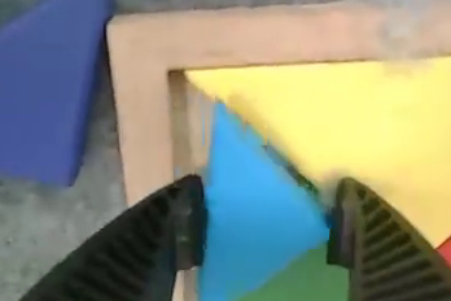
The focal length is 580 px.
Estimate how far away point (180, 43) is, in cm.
11.0
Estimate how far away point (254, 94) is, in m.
0.114
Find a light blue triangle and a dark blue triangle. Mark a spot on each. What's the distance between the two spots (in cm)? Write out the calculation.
Light blue triangle: at (267, 221), depth ≈ 11.8 cm
Dark blue triangle: at (3, 107), depth ≈ 11.3 cm
Gap in the image plane ≈ 5.6 cm
Depth gap = 11.8 - 11.3 = 0.5 cm
Distance = sqrt(gap in the image plane^2 + depth gap^2) = sqrt(5.6^2 + 0.5^2) = 5.6 cm
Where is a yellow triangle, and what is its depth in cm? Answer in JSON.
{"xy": [441, 132], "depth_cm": 12.0}
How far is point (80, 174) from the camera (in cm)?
12.8
